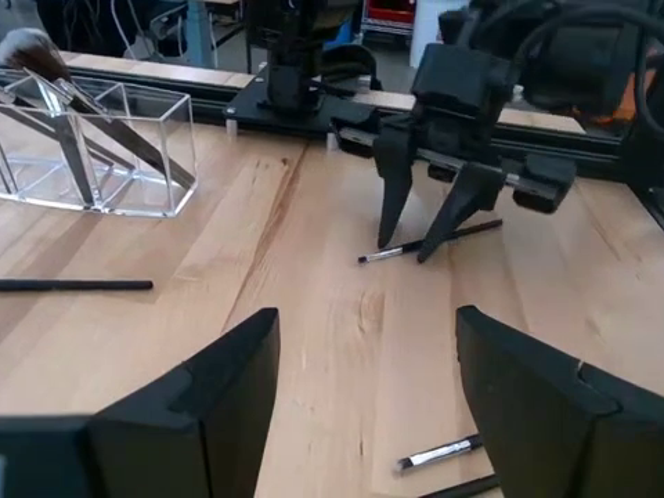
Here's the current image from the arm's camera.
Which has the larger depth value, pixel [383, 125] or pixel [436, 435]? Answer: pixel [383, 125]
Which has the larger depth value, pixel [491, 89] or pixel [227, 129]? Answer: pixel [227, 129]
Which has the larger depth value, pixel [210, 451] or pixel [620, 170]? Answer: pixel [620, 170]
need distance pixel [436, 435] to pixel [227, 129]
Answer in millimeters. Answer: 382mm
